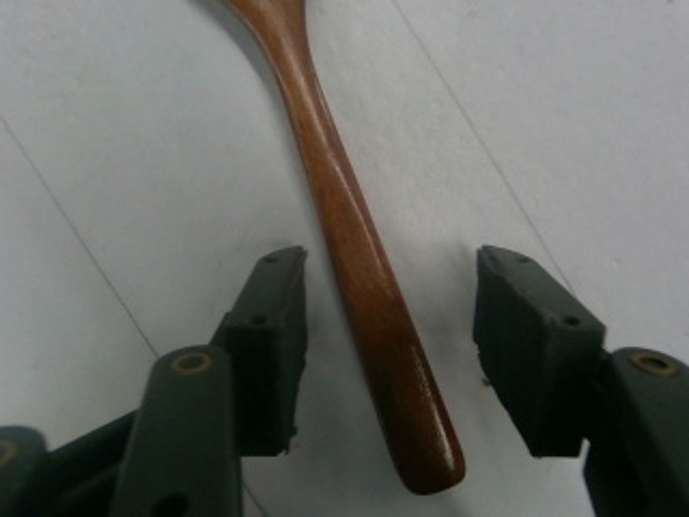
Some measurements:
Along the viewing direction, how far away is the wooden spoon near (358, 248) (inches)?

4.3 in, roughly.

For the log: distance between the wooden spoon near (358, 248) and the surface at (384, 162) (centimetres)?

About 2.3 cm apart.

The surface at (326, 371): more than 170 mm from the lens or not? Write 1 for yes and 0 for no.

0

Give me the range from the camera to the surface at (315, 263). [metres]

Close to 0.116 m.

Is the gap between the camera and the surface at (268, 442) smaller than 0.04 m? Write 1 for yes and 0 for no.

0

